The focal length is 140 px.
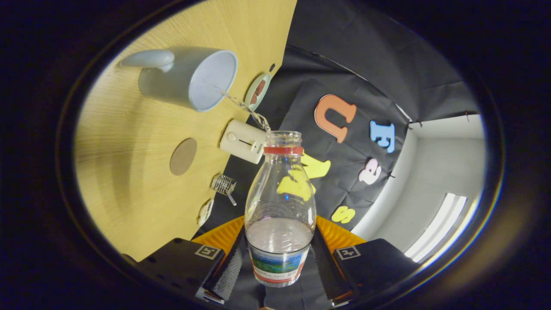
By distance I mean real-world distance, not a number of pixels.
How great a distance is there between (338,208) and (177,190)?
1158 millimetres

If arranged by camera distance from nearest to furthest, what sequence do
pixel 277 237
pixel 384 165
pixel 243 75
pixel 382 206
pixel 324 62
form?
pixel 277 237, pixel 243 75, pixel 324 62, pixel 384 165, pixel 382 206

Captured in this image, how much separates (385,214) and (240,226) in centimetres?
212.7

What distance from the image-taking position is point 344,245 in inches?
3.01

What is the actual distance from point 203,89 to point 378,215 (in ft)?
6.741

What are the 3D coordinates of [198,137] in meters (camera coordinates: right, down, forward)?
(-0.217, -0.068, 0.330)

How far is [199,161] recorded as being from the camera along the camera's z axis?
40.0 cm

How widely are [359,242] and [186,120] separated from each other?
1.128ft

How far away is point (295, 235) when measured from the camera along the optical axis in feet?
0.306

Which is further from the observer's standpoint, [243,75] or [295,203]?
[243,75]

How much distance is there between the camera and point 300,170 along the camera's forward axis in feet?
0.358

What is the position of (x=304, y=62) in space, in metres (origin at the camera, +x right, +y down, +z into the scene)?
(0.168, -0.760, 0.720)

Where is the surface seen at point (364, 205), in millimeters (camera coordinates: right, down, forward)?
(830, 507, 1130)

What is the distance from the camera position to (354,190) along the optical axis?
1050 millimetres

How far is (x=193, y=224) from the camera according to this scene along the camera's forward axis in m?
0.546

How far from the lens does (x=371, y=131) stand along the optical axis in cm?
93.2

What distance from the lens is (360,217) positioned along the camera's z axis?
117.3cm

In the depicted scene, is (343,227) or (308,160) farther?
(343,227)

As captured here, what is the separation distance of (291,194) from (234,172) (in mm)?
790

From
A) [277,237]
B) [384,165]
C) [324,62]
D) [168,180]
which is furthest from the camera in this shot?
[384,165]

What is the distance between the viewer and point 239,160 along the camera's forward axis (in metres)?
0.818

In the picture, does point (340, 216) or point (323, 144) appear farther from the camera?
point (340, 216)

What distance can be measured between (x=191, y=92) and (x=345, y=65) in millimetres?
1078
